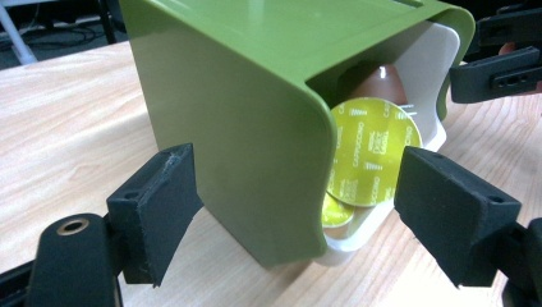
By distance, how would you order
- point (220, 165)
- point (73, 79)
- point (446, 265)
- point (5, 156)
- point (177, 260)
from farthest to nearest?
1. point (73, 79)
2. point (5, 156)
3. point (177, 260)
4. point (220, 165)
5. point (446, 265)

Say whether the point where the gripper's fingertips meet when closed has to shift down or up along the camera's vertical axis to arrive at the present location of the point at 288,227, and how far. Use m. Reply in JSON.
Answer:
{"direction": "down", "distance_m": 0.025}

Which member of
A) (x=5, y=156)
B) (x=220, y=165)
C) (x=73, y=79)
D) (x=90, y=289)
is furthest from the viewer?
(x=73, y=79)

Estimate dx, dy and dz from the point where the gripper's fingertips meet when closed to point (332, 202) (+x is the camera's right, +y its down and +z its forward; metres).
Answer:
(0.022, 0.018, 0.029)

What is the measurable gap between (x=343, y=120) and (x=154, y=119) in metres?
0.124

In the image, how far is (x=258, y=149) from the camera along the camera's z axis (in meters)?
0.110

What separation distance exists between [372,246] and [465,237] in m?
0.132

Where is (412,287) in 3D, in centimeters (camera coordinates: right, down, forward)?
(8.8, 8.3, 17.1)

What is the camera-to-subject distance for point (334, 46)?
0.102 m

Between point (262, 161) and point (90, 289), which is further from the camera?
point (262, 161)

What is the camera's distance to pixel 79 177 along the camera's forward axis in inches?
8.06

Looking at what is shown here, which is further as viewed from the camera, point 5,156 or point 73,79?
point 73,79

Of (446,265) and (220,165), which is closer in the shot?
(446,265)

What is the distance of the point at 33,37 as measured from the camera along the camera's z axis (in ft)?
5.090

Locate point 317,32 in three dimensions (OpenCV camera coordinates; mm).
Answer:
(19, -50, 114)

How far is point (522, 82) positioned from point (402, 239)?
0.118 m

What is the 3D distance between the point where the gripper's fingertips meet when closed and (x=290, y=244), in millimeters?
37

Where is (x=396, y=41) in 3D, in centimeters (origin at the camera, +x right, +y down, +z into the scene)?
(7.7, -6.8, 16.8)

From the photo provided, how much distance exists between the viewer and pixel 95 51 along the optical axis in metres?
0.334

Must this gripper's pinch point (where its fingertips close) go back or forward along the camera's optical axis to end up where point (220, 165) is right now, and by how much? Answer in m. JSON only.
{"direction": "forward", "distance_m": 0.030}

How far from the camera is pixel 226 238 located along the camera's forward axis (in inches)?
7.17

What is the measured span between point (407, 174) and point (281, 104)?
0.149ft

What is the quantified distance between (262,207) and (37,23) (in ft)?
6.880

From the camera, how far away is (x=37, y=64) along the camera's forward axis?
30.3cm

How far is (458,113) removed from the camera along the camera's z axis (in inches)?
12.43

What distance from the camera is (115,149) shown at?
0.746ft

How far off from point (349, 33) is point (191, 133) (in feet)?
0.308
